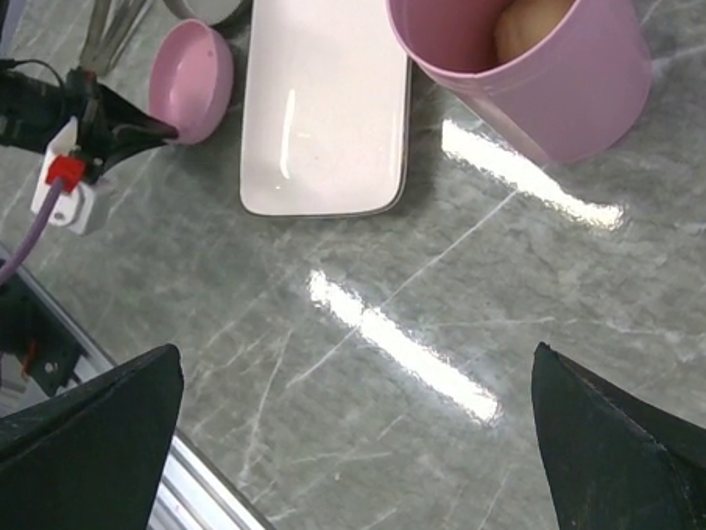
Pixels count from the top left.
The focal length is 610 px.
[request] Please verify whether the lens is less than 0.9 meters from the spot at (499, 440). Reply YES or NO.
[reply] YES
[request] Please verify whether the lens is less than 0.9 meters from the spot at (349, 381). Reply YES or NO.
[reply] YES
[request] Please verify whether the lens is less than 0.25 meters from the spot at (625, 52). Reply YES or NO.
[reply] NO
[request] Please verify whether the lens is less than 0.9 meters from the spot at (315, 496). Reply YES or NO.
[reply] YES
